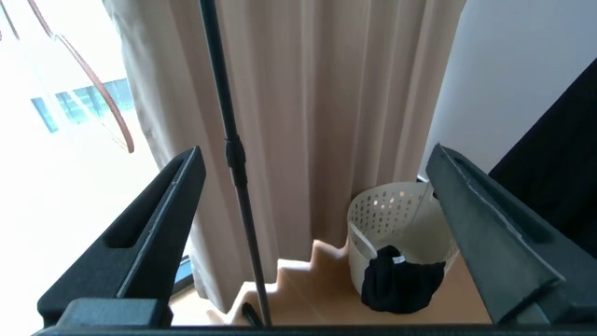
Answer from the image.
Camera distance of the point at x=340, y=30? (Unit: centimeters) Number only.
87.3
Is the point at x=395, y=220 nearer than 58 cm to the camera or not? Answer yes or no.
No.
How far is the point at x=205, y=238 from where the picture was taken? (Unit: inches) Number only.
34.9
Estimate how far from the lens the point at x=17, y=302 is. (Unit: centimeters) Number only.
106.8
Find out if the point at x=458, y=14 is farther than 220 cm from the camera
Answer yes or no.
No.
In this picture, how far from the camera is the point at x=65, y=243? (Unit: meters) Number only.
1.129
